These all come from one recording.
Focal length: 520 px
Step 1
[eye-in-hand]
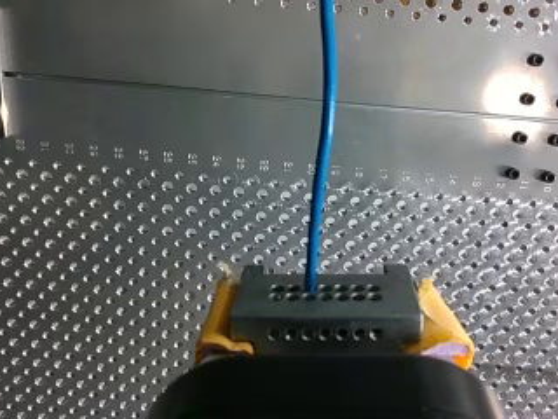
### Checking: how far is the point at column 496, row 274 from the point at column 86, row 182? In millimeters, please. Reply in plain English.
A straight line from the point at column 496, row 274 to the point at column 86, row 182 would be 363 millimetres long.

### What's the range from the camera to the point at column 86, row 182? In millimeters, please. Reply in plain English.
Looking through the camera, the point at column 86, row 182 is about 455 millimetres away.

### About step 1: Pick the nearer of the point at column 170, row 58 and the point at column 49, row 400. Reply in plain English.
Weighing the point at column 170, row 58 against the point at column 49, row 400 for camera distance, the nearer is the point at column 170, row 58.

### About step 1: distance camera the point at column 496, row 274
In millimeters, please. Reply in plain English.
Relative to the camera, the point at column 496, row 274 sits at a depth of 456 millimetres.

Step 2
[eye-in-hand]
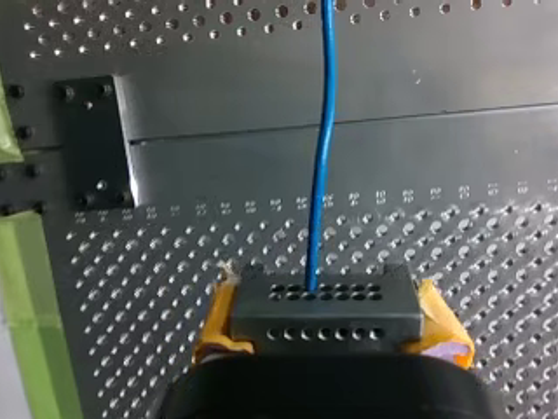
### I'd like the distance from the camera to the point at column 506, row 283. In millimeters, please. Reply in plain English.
The estimated depth of the point at column 506, row 283 from the camera is 381 millimetres.

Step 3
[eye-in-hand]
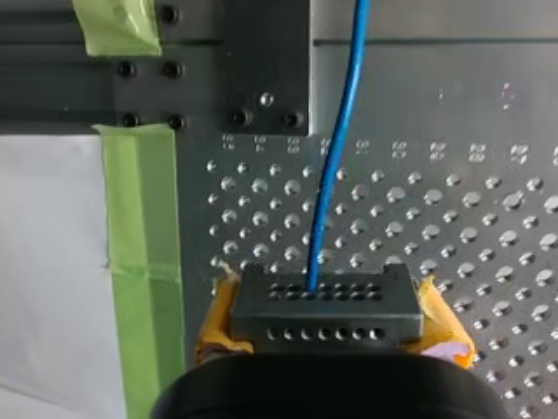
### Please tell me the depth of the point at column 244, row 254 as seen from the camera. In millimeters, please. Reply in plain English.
Measured from the camera, the point at column 244, row 254 is 323 millimetres away.

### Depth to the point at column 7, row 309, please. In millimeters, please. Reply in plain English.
The camera sees the point at column 7, row 309 at a depth of 398 millimetres.

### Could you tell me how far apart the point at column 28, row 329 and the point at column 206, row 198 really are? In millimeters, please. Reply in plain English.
Measured point to point, the point at column 28, row 329 and the point at column 206, row 198 are 181 millimetres apart.

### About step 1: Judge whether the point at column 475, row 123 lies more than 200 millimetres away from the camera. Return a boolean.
True

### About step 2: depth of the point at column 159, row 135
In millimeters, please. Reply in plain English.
The camera sees the point at column 159, row 135 at a depth of 408 millimetres.

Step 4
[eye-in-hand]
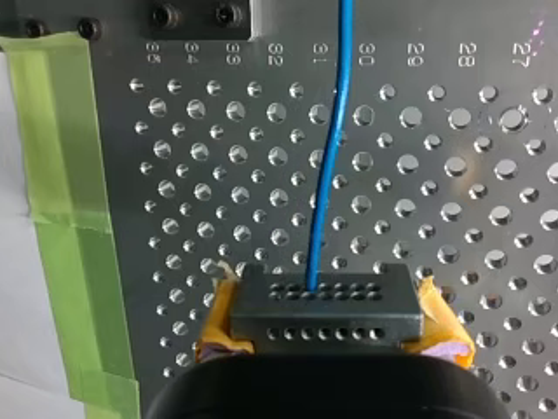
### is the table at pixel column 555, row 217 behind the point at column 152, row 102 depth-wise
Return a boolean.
False

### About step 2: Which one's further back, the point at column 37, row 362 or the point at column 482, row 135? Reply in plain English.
Of the two, the point at column 37, row 362 and the point at column 482, row 135, the farther is the point at column 37, row 362.

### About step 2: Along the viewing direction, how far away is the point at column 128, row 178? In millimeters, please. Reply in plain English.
The point at column 128, row 178 is at a depth of 414 millimetres.

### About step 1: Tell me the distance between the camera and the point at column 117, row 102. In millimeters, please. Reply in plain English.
The photo places the point at column 117, row 102 at a depth of 435 millimetres.

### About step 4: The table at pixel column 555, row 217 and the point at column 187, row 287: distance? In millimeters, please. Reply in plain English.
The 3D distance between the table at pixel column 555, row 217 and the point at column 187, row 287 comes to 183 millimetres.

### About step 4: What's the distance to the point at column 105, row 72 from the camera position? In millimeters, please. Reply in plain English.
The camera sees the point at column 105, row 72 at a depth of 261 millimetres.

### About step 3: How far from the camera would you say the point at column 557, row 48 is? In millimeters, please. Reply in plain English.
The distance from the camera to the point at column 557, row 48 is 246 millimetres.

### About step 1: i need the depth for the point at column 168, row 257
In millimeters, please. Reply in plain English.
Measured from the camera, the point at column 168, row 257 is 470 millimetres away.

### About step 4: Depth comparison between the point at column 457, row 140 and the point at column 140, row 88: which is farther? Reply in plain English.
Comparing the point at column 457, row 140 with the point at column 140, row 88, the object at greater depth is the point at column 140, row 88.

